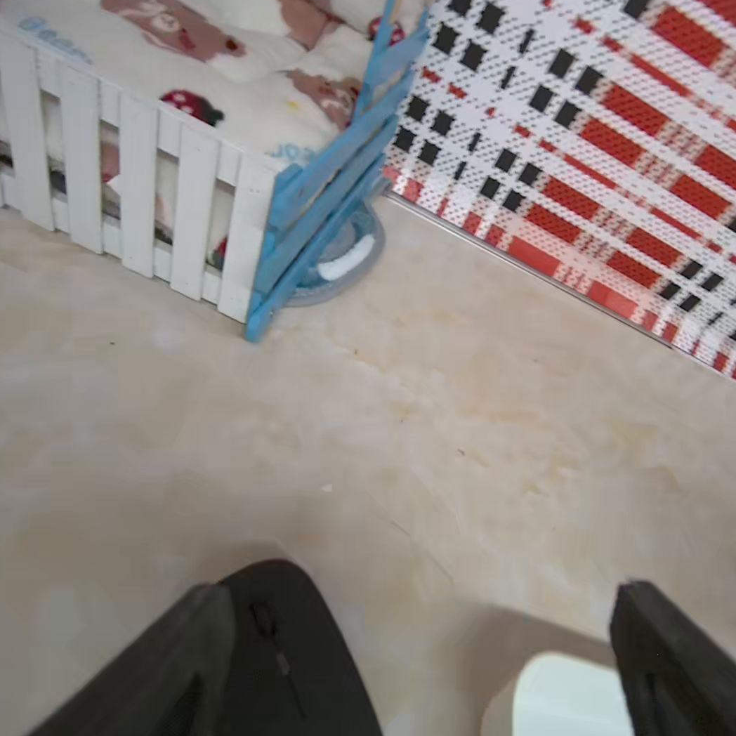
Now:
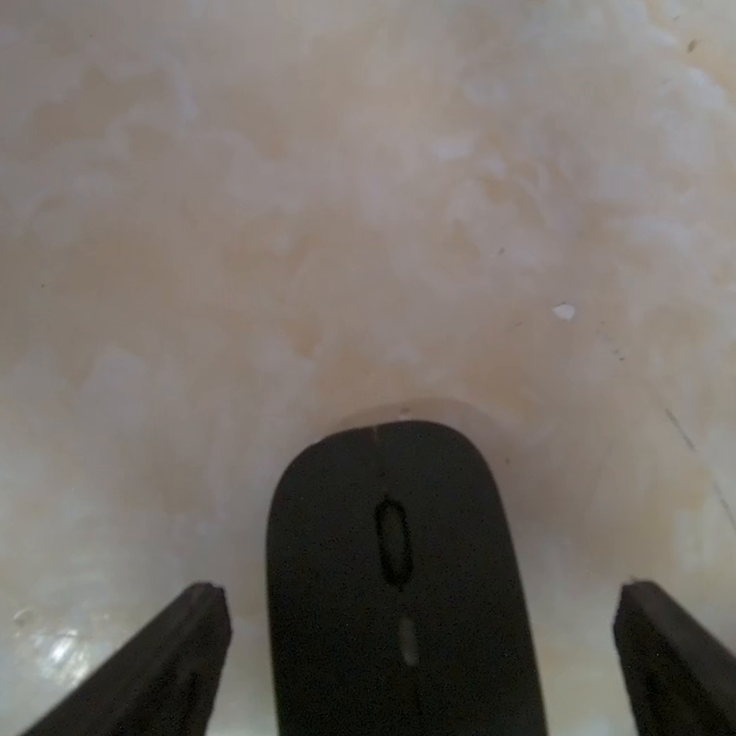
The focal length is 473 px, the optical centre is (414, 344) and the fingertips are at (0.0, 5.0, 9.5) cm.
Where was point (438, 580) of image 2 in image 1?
[292, 632]
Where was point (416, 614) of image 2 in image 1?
[284, 650]
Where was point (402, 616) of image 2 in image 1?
[276, 651]
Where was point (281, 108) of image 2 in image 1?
[145, 425]
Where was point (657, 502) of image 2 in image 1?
[400, 570]
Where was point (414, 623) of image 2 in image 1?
[284, 654]
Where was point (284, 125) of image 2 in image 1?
[148, 433]
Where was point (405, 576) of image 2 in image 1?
[273, 633]
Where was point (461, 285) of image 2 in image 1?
[269, 489]
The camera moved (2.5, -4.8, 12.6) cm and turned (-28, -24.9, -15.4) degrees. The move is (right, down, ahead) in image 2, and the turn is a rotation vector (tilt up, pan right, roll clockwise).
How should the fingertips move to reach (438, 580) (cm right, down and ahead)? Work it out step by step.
Same point in image 1: (292, 632)
Lens distortion: small
Corrected for the turn = (292, 632) rotated by (28, 24.9, 15.4) degrees = (473, 358)
Parallax in y = 358 - 580 = -222 px
Pixels from centre = 358 - 344 = 14 px
Depth = (focal length × move down - pixels from centre × move ahead) / parallax = (473 × (-4.8) - 14 × 12.6) / (-222) = (-2270.4 - 176.4) / (-222) = -2446.8 / (-222) = 11.0 cm
Right of the camera ≈ 0.6 cm
Down from the camera ≈ 5.1 cm
From the fingertips = (right, down, depth) - fingertips = (0.6, 5.1, 11.0) - (0.0, 5.0, 9.5) = (0.6, 0.1, 1.5) cm
Between the fingers? maybe
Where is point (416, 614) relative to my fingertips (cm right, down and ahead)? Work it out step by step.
Same point in image 1: (284, 650)
Lens distortion: small
Corrected for the turn = (284, 650) rotated by (28, 24.9, 15.4) degrees = (464, 368)
Parallax in y = 368 - 614 = -246 px
Pixels from centre = 368 - 344 = 24 px
Depth = (focal length × move down - pixels from centre × move ahead) / parallax = (473 × (-4.8) - 24 × 12.6) / (-246) = (-2270.4 - 302.4) / (-246) = -2572.8 / (-246) = 10.5 cm
Right of the camera ≈ 0.1 cm
Down from the camera ≈ 5.7 cm
From the fingertips = (right, down, depth) - fingertips = (0.1, 5.7, 10.5) - (0.0, 5.0, 9.5) = (0.1, 0.7, 1.0) cm
Between the fingers? maybe
